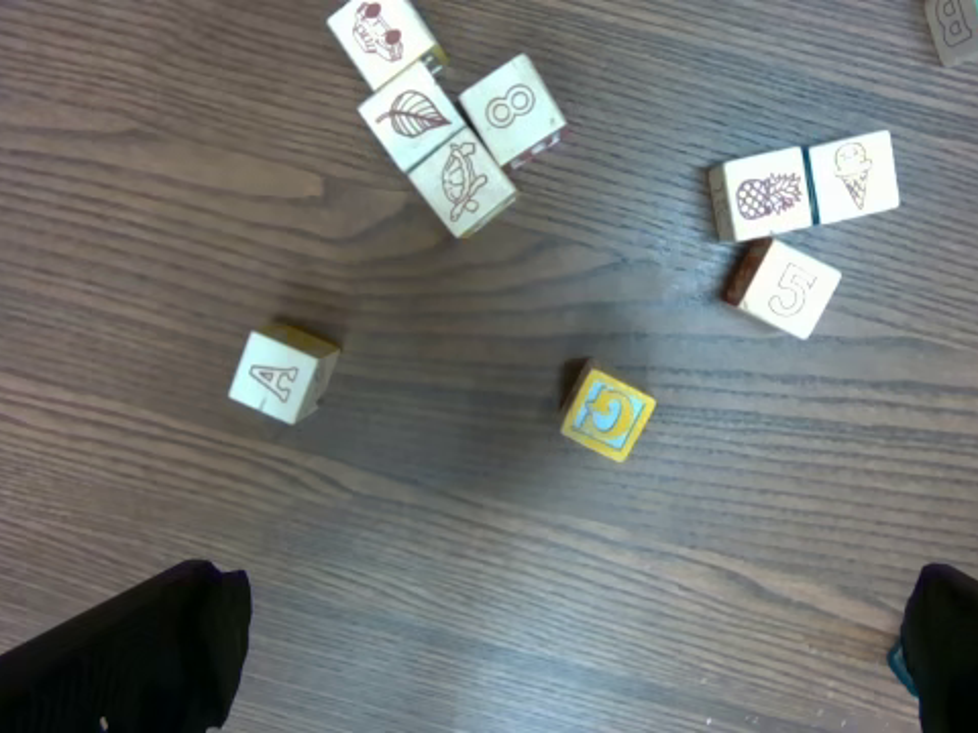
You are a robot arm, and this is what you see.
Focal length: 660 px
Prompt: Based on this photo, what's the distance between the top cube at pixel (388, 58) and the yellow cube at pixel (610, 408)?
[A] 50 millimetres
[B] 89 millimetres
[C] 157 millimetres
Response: C

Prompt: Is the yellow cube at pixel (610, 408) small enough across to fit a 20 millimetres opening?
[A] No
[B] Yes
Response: A

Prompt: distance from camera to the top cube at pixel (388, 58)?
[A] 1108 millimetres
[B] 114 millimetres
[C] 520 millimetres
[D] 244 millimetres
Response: D

